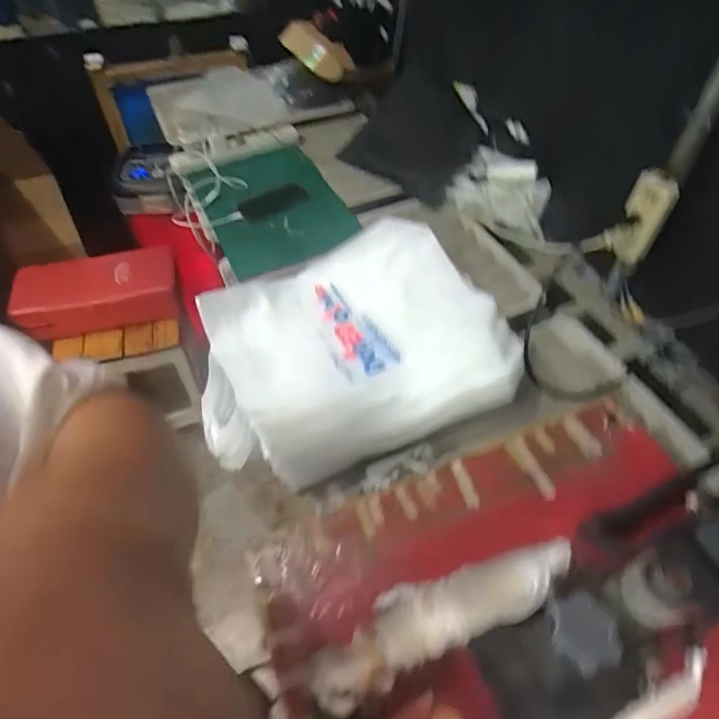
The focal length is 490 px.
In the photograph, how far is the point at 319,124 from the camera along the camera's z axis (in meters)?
1.415

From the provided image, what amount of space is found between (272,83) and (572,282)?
1.191 metres

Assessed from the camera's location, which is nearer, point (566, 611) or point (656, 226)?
point (566, 611)

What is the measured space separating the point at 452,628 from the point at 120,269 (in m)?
1.243

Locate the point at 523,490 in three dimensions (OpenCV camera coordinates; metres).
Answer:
(0.180, 0.144, 0.545)

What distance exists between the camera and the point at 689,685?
354 millimetres

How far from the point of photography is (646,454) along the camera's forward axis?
1.711 ft

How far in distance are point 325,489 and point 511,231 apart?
2.154 feet

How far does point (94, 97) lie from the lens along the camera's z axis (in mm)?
1482

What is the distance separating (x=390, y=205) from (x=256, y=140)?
451mm

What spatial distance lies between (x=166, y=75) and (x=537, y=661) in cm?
164.0

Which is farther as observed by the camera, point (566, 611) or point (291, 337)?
point (291, 337)

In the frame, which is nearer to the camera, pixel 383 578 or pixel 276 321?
pixel 383 578

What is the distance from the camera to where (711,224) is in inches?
28.24

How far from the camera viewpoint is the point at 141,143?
150.0 cm

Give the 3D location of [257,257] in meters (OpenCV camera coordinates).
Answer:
(-0.257, -0.255, 1.232)

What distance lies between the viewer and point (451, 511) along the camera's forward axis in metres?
0.522

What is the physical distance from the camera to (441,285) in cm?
81.6

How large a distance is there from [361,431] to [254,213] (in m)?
0.663

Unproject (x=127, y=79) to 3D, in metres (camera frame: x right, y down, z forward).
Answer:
(-0.724, -0.872, 1.522)

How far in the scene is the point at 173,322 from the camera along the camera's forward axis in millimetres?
1310

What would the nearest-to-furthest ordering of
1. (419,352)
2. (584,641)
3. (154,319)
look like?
(584,641), (419,352), (154,319)

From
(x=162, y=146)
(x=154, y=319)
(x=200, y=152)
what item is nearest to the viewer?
(x=200, y=152)
